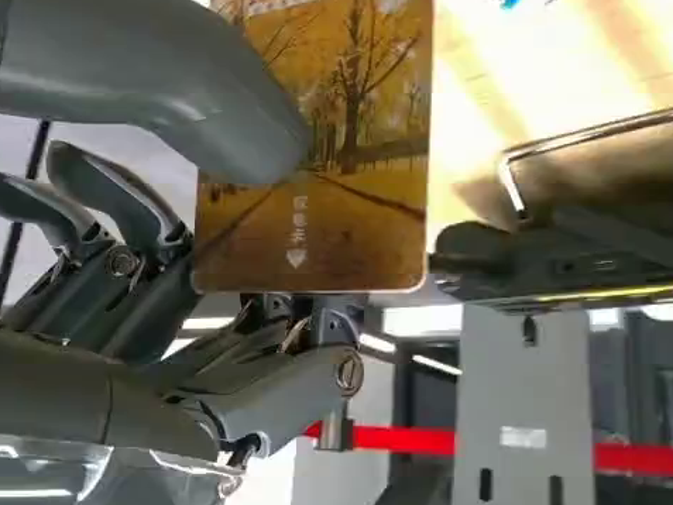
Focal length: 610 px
How much distance separates the camera from the surface at column 504, row 391?

Approx. 1.013 m

How much distance separates the camera from the surface at column 645, row 215?

Approx. 0.276 m

How much distance separates the camera from the surface at column 573, row 429?

Approx. 0.952 m

How much distance separates the camera from the surface at column 632, row 267?

Approx. 0.273 m

How much distance separates the camera from the surface at column 526, row 0?

Approx. 0.158 m

How much distance separates the camera from the surface at column 495, row 457?

Approx. 0.974 m

